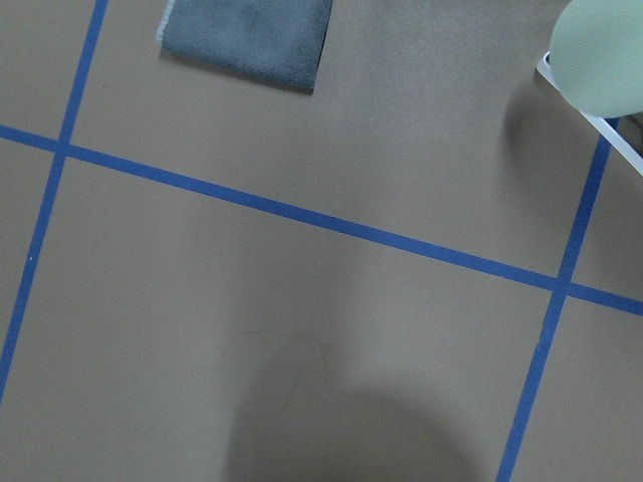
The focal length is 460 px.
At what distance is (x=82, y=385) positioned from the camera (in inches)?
14.71

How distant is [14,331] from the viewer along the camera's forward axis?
37.8 centimetres

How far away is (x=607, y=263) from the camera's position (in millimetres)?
333

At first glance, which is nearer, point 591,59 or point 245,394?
point 591,59

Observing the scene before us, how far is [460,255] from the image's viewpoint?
13.52 inches

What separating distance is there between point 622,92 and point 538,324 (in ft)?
0.552

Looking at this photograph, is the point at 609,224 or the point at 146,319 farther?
the point at 146,319

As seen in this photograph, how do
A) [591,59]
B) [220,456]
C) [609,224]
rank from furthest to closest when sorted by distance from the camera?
[220,456]
[609,224]
[591,59]

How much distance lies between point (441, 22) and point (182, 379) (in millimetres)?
335

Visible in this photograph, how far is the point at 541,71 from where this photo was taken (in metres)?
0.334

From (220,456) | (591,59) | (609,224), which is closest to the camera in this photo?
(591,59)

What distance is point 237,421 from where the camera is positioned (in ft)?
1.186

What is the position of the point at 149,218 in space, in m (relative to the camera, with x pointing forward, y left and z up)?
(0.366, 0.137, 0.017)

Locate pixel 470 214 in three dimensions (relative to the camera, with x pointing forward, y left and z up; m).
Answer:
(0.342, -0.109, 0.019)

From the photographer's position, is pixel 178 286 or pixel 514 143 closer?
pixel 514 143

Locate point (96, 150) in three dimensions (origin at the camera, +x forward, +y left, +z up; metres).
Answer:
(0.370, 0.180, 0.071)

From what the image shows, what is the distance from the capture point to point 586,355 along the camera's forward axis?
1.100 ft

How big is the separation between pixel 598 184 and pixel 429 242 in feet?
0.414

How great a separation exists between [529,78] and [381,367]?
238 mm

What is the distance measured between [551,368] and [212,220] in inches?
10.84

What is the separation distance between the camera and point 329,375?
35.4 centimetres

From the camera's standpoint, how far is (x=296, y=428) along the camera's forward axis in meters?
0.357

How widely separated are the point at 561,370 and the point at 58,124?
0.430m
